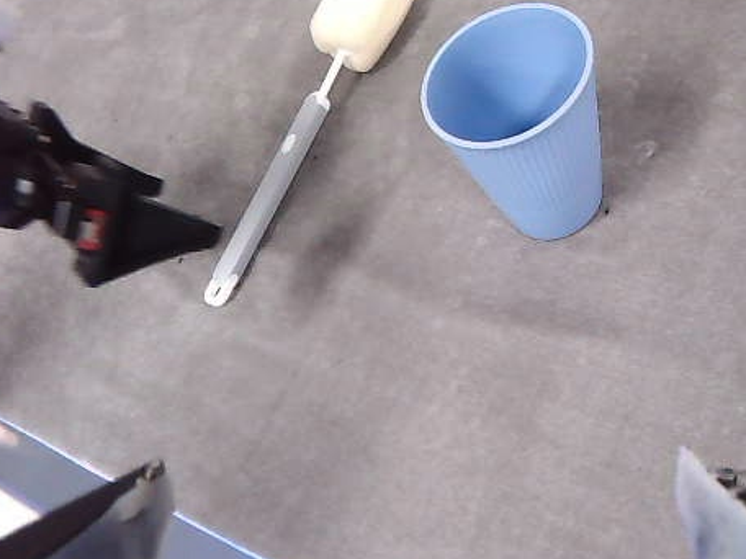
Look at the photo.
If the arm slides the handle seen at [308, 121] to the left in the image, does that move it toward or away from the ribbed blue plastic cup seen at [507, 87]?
Away from.
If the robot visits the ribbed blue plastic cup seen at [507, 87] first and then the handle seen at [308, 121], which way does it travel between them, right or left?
Left.
